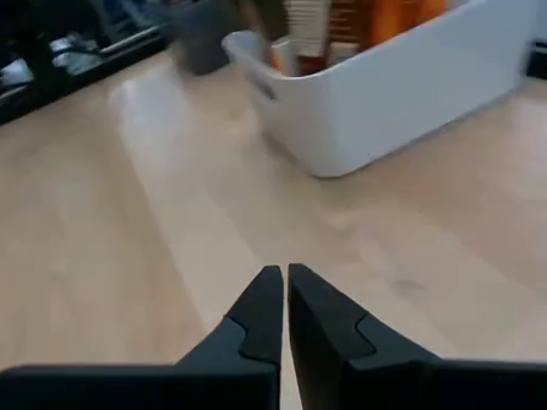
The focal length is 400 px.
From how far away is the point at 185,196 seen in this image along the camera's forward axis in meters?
0.317

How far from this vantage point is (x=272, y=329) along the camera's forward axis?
0.068 metres

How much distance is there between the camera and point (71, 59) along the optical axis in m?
0.626

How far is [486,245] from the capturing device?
0.708ft

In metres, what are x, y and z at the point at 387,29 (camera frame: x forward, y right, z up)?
(0.298, 0.083, 0.128)

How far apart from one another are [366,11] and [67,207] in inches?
11.65

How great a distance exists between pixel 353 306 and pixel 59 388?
0.188 ft

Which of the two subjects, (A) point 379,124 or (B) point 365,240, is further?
(A) point 379,124

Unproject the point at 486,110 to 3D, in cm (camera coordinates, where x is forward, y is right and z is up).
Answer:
(30.1, 15.5, 6.9)

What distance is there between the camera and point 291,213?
10.68 inches

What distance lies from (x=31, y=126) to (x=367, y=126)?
498 millimetres

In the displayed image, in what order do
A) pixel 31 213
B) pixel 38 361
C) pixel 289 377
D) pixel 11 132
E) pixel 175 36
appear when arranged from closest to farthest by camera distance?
pixel 289 377 < pixel 38 361 < pixel 31 213 < pixel 175 36 < pixel 11 132

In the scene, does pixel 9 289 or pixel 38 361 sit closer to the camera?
pixel 38 361

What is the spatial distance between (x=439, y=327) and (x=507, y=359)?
2.8 centimetres

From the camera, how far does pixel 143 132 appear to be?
0.427 meters

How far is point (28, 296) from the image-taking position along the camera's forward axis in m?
0.271

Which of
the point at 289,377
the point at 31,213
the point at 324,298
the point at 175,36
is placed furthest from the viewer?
the point at 175,36

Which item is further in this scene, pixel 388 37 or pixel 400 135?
pixel 388 37

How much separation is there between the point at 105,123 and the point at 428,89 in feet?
1.231

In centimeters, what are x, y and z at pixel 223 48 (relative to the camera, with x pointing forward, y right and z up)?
(49.5, -6.3, 19.6)

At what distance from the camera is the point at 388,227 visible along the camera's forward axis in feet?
0.792

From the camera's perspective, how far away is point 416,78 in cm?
25.4

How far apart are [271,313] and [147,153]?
0.345 m
